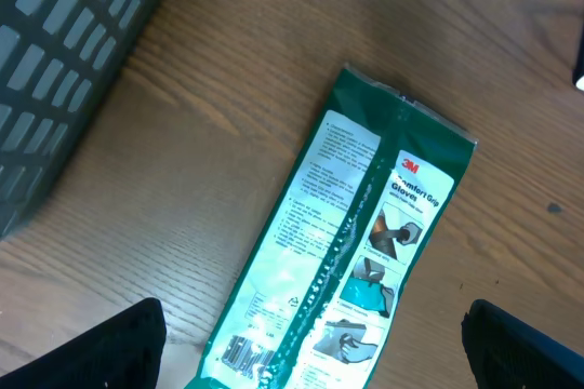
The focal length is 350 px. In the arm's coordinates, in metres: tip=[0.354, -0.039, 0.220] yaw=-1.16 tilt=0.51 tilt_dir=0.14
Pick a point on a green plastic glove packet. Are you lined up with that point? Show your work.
Green plastic glove packet: at (299, 338)
Where the gripper would land: (275, 243)
Error right in the image ~ 0.019 m
Error up in the image ~ -0.076 m
Image right, in the arm's axes = (cos(yaw), sin(yaw)) = (cos(-1.16), sin(-1.16)) = (0.399, -0.917)
Image up, in the arm's axes = (-sin(yaw), cos(yaw)) = (0.917, 0.399)
Move = error right * image right + error up * image up = 0.019 * (0.399, -0.917) + (-0.076) * (0.917, 0.399) = (-0.062, -0.048) m
New position = tip + move = (0.354, -0.039) + (-0.062, -0.048) = (0.292, -0.087) m
Distance to move = sqrt((-0.062)**2 + (-0.048)**2) = 0.078 m
Lined up (within 0.02 m)? 0.078 >= 0.02, so no
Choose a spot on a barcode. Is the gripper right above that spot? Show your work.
Barcode: at (248, 357)
Where the gripper would land: (275, 243)
Error right in the image ~ -0.020 m
Error up in the image ~ -0.092 m
Image right, in the arm's axes = (cos(yaw), sin(yaw)) = (cos(-1.16), sin(-1.16)) = (0.399, -0.917)
Image up, in the arm's axes = (-sin(yaw), cos(yaw)) = (0.917, 0.399)
Move = error right * image right + error up * image up = -0.020 * (0.399, -0.917) + (-0.092) * (0.917, 0.399) = (-0.092, -0.018) m
New position = tip + move = (0.354, -0.039) + (-0.092, -0.018) = (0.262, -0.057) m
Distance to move = sqrt((-0.092)**2 + (-0.018)**2) = 0.094 m
Lined up (within 0.02 m)? 0.094 >= 0.02, so no
